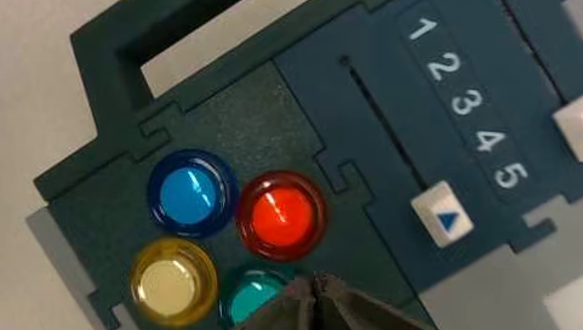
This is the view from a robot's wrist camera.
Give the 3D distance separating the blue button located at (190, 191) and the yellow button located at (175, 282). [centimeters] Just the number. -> 3.3
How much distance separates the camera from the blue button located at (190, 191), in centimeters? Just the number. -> 17.8
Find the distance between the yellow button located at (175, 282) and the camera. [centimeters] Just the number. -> 17.8
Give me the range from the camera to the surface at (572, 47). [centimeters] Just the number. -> 17.9
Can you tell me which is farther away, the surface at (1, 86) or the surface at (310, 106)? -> surface at (1, 86)
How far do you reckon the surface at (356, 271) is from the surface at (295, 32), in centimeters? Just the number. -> 8.7
